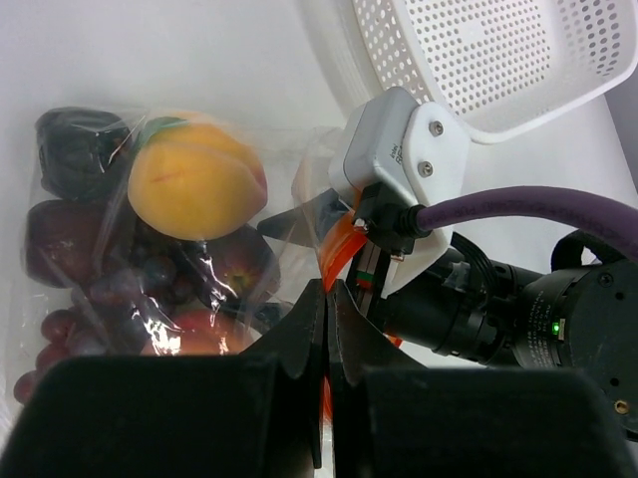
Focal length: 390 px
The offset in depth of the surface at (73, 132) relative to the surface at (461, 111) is -192 millimetres.
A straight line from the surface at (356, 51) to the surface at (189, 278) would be 272 millimetres long.
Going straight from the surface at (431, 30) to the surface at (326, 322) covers 419 millimetres.
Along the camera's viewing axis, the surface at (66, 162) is 243 millimetres out.
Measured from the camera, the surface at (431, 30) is 420 millimetres away.
